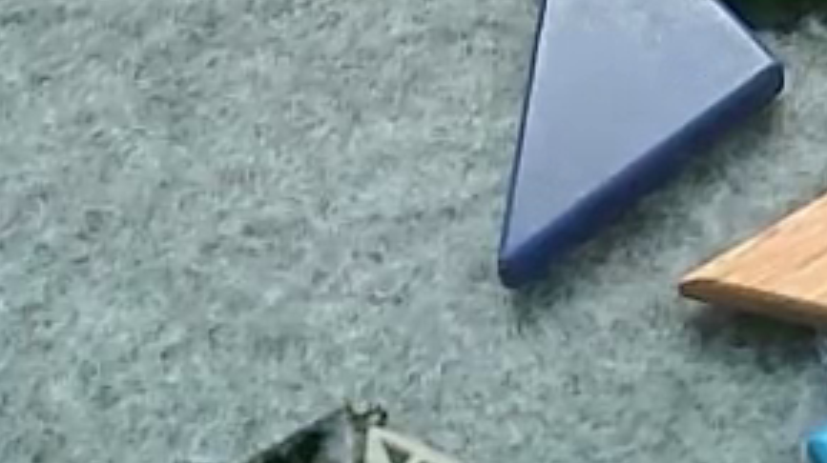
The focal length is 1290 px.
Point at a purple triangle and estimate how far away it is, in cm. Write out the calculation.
Location: (622, 72)
Opposite edges: (529, 69), (761, 108)
Apparent size = sqrt((761 - 529)^2 + (108 - 69)^2) = 235 px
Real size: about 3.1 cm
Distance = focal length * real size / apparent size = 1290 * 3.1 / 235 = 17.0 cm
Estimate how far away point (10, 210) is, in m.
0.202
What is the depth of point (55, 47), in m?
0.210
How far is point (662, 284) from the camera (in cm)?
17.1
